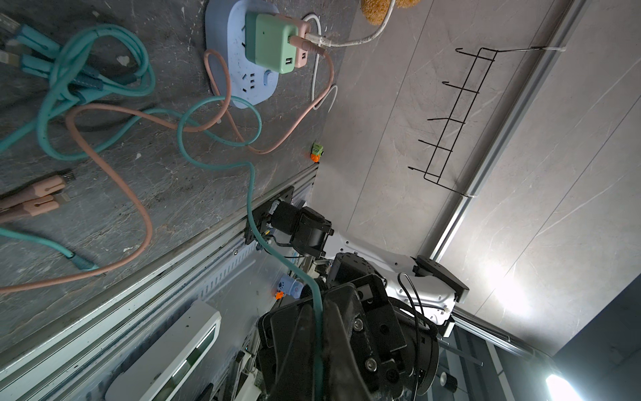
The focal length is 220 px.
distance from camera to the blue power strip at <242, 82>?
9.6 in
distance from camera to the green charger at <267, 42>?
8.4 in
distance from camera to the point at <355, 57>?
26.7 in
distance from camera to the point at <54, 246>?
6.3 in
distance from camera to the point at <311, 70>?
18.5 in
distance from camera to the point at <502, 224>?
25.9 in
